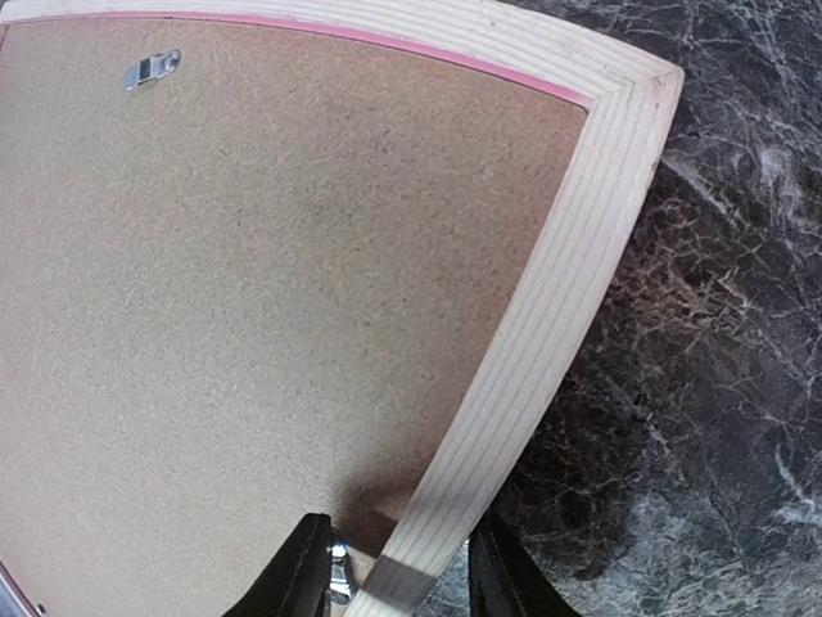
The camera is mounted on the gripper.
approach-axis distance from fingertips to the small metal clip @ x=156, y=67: 7 cm
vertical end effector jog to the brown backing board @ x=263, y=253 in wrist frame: Up by 5 cm
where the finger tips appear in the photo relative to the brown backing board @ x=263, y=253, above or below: Below
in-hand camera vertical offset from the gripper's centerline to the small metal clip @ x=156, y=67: Up by 11 cm
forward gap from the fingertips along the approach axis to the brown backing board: 4 cm
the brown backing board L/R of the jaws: Left
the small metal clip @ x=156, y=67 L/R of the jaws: Left
